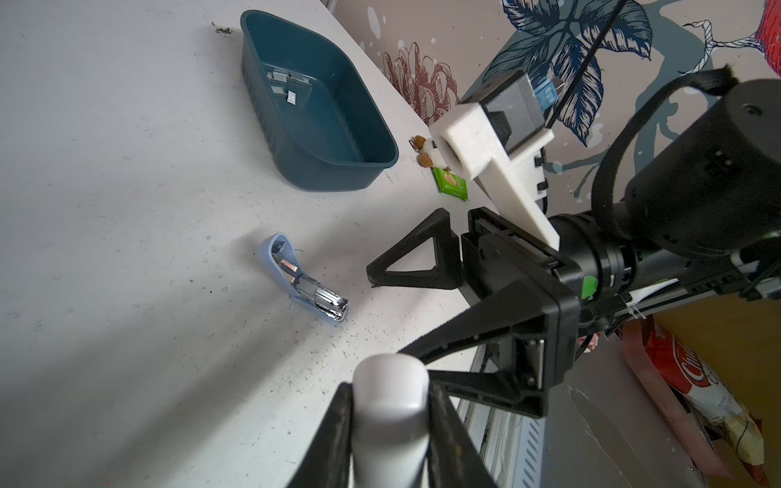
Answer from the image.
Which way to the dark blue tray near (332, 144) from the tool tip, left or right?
The dark blue tray near (332, 144)? left.
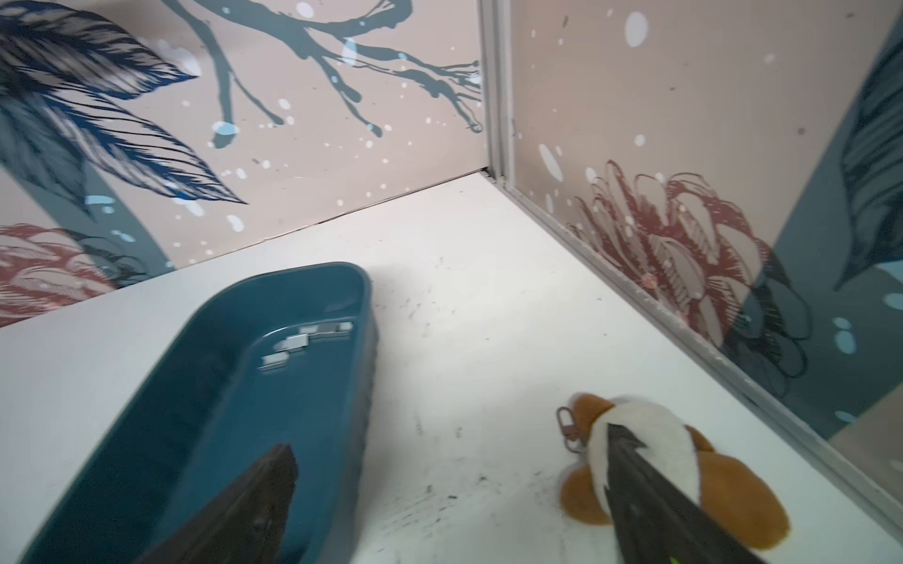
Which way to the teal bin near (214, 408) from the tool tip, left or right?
The teal bin near (214, 408)? left.
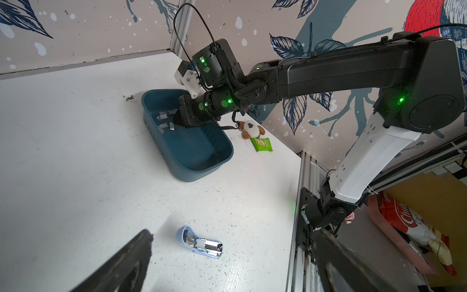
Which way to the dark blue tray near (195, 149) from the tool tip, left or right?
The dark blue tray near (195, 149)? left.
